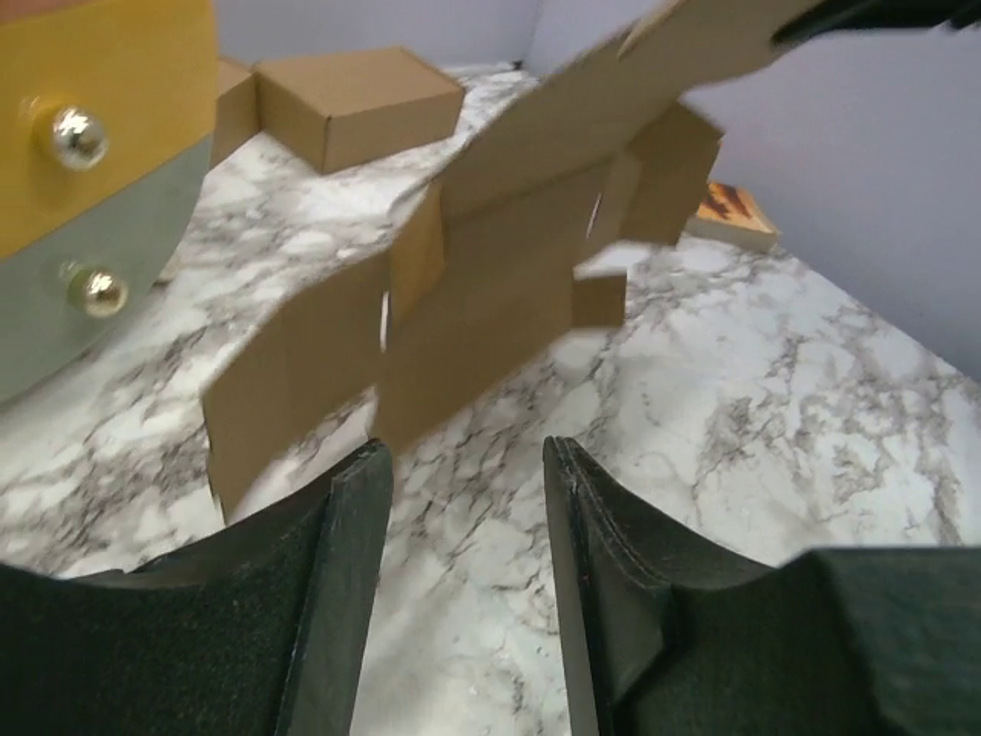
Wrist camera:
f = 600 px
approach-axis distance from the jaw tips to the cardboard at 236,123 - 37.9 cm.
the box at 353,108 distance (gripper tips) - 43.3 cm.
